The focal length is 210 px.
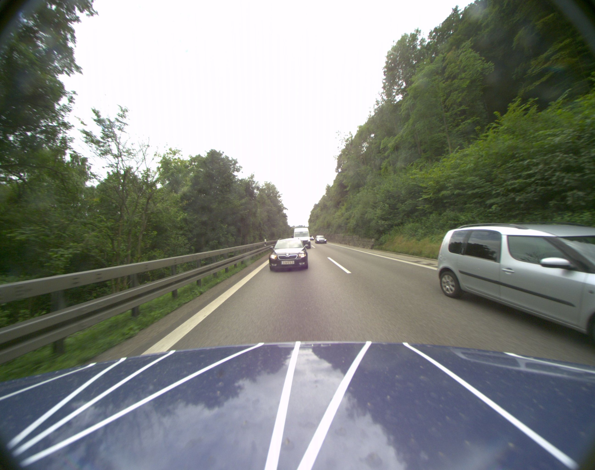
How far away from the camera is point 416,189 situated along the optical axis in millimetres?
17679

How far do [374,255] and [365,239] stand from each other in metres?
7.56

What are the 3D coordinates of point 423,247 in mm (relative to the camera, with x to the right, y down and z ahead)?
(3666, 313, 6138)

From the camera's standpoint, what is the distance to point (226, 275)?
9333 mm

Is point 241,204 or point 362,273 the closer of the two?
point 362,273

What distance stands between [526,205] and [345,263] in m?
9.27

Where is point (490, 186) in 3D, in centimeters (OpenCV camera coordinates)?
(1015, -271, 1104)

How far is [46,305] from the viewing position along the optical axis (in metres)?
2.56

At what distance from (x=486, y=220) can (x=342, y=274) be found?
27.8ft

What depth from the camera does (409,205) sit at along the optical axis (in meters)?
17.6

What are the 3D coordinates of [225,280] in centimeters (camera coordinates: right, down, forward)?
(-287, 168, 821)

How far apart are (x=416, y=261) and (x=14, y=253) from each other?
14624 millimetres

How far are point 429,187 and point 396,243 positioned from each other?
5.06 metres

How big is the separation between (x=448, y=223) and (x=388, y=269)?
7.41 meters

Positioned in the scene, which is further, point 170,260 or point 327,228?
point 327,228

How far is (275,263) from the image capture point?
9.01 metres

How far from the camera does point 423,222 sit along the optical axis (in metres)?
15.6

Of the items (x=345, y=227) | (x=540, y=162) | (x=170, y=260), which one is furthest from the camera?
(x=345, y=227)

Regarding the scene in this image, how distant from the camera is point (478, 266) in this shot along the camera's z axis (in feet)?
13.3

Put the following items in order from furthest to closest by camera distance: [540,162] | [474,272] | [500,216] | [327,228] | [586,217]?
[327,228] > [500,216] > [540,162] > [586,217] > [474,272]

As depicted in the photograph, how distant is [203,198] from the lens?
19.4 meters

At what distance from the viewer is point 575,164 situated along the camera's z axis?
327 inches

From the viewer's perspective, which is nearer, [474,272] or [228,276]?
[474,272]
